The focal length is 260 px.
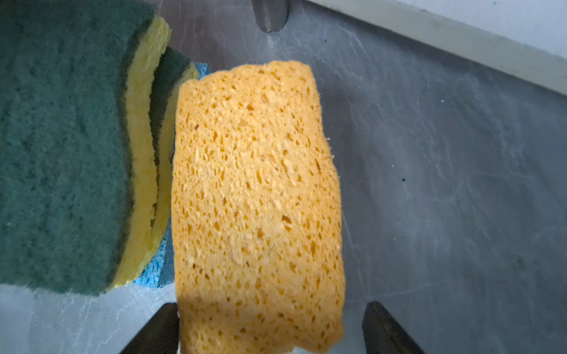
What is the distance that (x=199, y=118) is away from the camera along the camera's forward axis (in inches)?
4.30

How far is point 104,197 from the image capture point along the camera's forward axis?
9.1cm

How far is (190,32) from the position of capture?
191 mm

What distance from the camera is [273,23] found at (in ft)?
0.588

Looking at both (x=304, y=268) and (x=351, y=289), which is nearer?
(x=304, y=268)

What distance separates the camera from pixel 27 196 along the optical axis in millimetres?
95

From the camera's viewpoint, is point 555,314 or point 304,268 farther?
point 555,314

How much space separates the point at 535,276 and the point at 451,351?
6.1 centimetres

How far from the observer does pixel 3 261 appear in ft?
0.300

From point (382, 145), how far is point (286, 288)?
0.110m

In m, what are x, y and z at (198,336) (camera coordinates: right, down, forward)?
(-0.030, 0.053, 0.095)

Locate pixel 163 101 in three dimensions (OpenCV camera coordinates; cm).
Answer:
(-6.0, -3.6, 12.9)

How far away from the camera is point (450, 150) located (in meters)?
0.165

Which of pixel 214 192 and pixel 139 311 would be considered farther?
pixel 139 311

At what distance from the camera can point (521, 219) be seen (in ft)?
0.512

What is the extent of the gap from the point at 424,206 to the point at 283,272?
0.107 metres

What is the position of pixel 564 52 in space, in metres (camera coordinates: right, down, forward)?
(0.108, -0.045, 0.103)

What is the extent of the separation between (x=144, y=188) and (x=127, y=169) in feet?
0.044

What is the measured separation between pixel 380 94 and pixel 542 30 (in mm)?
79

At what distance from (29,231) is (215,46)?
0.150 meters

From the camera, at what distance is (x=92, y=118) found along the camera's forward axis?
0.097m
